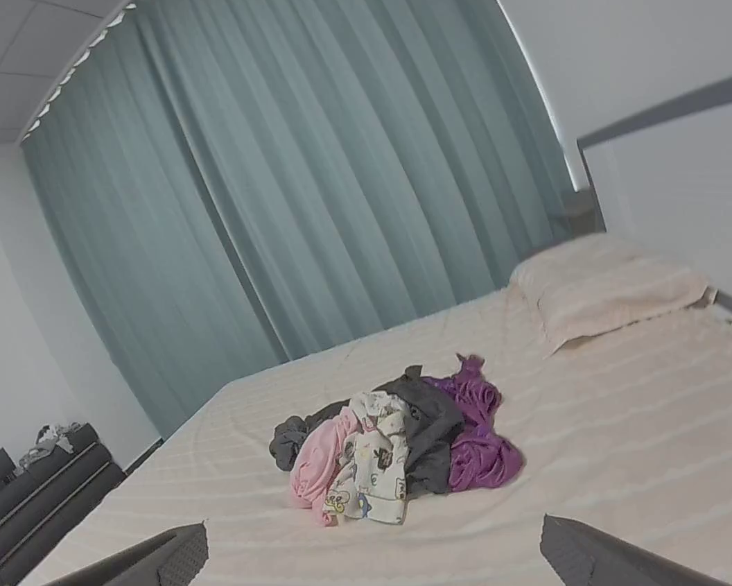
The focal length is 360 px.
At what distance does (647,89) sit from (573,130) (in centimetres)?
64.5

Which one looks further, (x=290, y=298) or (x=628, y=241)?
(x=290, y=298)

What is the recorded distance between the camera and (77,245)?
2.31 meters

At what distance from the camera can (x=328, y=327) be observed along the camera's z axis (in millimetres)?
1982

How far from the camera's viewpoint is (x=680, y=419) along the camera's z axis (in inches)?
15.71

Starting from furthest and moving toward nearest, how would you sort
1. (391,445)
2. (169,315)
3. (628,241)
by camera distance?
(169,315) → (628,241) → (391,445)

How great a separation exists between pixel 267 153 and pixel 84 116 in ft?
5.08

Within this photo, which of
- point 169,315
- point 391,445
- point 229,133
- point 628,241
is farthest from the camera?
point 169,315

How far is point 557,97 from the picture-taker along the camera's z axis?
1.29m

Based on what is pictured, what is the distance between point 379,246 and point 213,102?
1216 millimetres

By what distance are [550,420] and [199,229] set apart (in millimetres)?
2054

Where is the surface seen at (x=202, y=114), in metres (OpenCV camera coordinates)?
(-0.891, -1.008, 1.820)

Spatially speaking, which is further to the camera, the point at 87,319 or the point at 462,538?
the point at 87,319

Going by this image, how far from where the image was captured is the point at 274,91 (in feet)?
5.63

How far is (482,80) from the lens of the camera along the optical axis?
1.51 meters

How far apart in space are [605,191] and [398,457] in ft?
3.77

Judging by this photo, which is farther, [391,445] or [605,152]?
[605,152]

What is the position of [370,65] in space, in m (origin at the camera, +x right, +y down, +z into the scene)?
(0.022, -1.080, 1.585)

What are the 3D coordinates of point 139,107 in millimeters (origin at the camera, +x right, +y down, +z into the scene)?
(-1374, -1183, 1902)

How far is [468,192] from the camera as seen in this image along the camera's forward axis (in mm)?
1655

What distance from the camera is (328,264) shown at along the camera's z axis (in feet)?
6.19

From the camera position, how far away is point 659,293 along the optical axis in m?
0.68

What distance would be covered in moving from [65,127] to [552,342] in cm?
323.1
